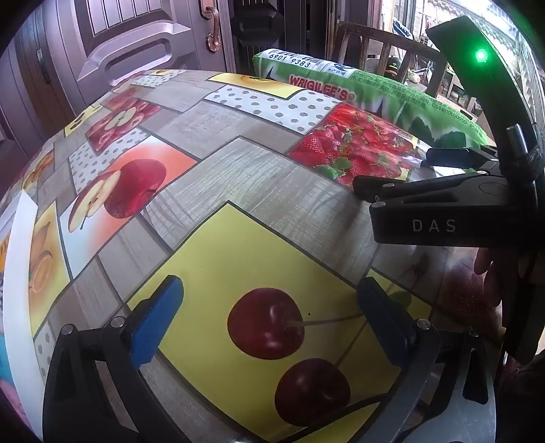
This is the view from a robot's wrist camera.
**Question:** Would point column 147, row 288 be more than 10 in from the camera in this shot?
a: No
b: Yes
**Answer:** a

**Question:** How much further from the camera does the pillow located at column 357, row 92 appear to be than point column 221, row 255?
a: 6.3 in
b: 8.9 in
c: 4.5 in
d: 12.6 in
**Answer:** b

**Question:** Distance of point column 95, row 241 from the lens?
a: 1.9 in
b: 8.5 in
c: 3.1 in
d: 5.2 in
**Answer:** d

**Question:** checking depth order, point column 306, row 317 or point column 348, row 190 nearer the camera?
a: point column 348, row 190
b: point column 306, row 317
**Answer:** b

